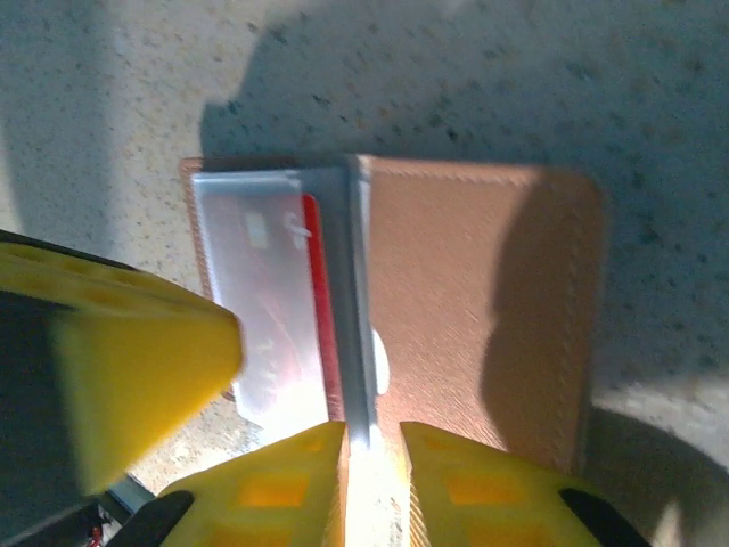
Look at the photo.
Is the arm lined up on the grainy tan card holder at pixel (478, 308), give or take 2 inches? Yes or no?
yes
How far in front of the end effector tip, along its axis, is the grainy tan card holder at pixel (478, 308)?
0.029 meters
